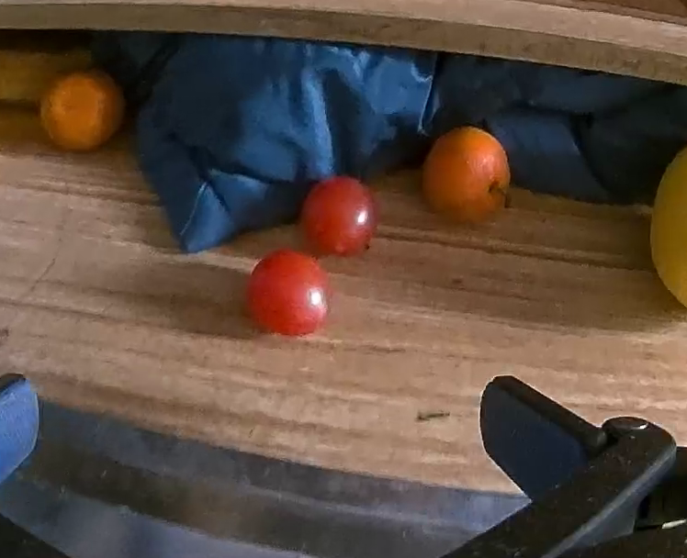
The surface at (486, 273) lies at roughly 216 mm from the camera.
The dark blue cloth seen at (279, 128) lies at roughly 211 mm from the camera.
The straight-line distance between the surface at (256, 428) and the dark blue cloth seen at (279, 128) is 91 mm.
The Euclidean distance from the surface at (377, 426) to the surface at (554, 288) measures 71 mm.
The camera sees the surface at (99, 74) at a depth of 234 mm.
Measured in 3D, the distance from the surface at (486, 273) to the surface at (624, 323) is 47 mm.
